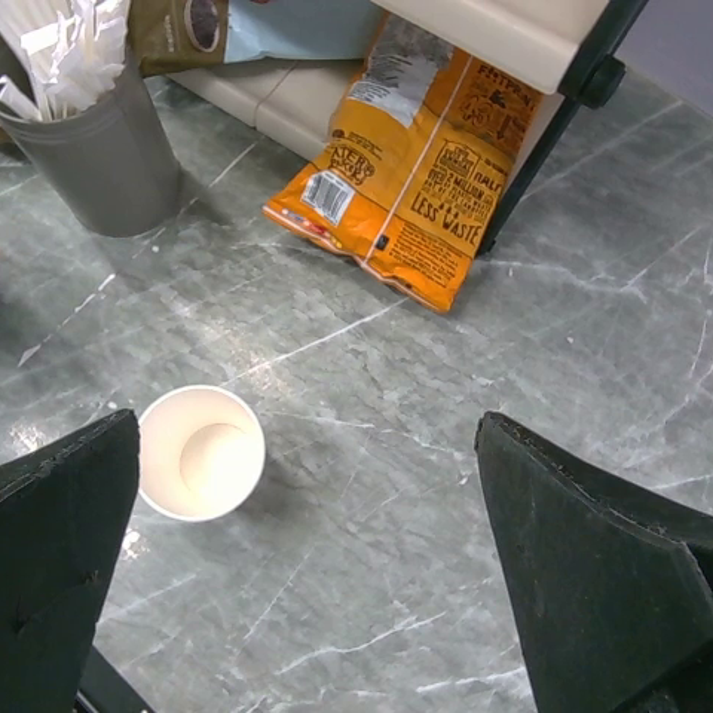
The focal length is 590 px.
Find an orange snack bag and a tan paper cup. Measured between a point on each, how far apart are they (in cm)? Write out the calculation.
Orange snack bag: at (401, 192), depth ≈ 46.8 cm
Tan paper cup: at (201, 434), depth ≈ 47.3 cm
Offset across the image ≈ 25.3 cm
Depth offset = 47.3 − 46.8 = 0.5 cm
Total distance = √(offset across the image² + depth offset²) = √(25.3² + 0.5²) = 25.3 cm
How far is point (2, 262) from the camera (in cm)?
51.6
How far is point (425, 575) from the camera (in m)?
0.447
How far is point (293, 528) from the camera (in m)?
0.456
